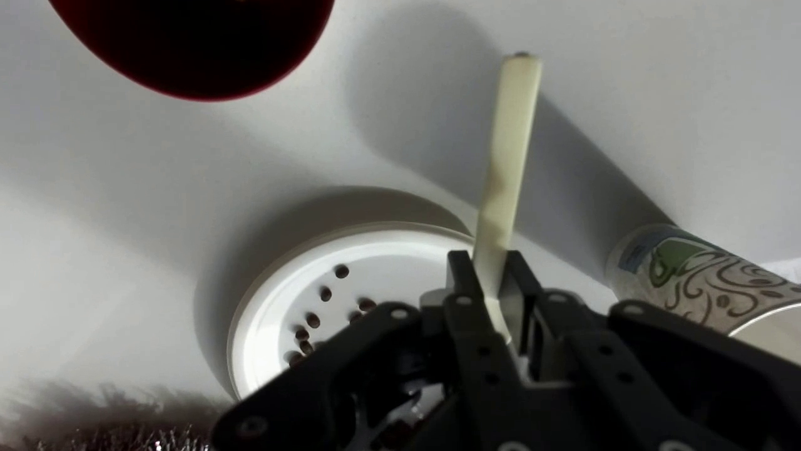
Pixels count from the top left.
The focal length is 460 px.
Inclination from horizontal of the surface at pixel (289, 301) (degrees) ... 38°
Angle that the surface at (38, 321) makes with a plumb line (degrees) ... 90°
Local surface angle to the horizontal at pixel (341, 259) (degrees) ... 39°
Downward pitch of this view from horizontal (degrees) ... 66°
